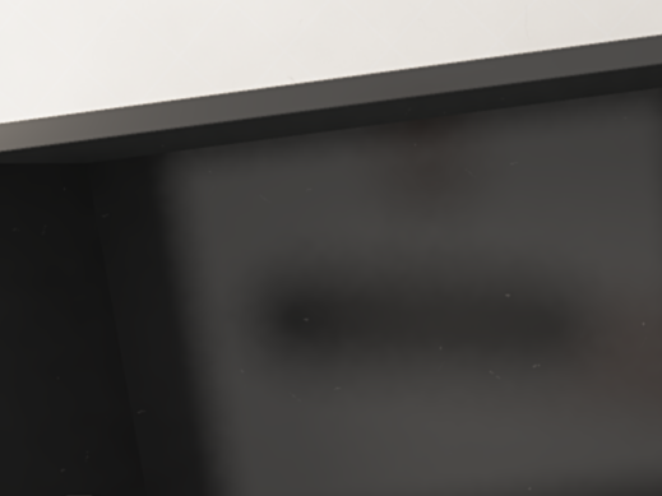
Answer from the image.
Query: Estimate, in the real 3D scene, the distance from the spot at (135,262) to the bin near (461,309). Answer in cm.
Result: ~10.3 cm
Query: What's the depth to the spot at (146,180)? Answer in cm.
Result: ~24.2 cm
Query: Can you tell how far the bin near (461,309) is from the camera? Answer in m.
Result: ~0.234 m
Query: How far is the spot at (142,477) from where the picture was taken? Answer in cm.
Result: ~25.2 cm
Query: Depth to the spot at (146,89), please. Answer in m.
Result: ~0.242 m
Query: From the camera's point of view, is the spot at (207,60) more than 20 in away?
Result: Nope
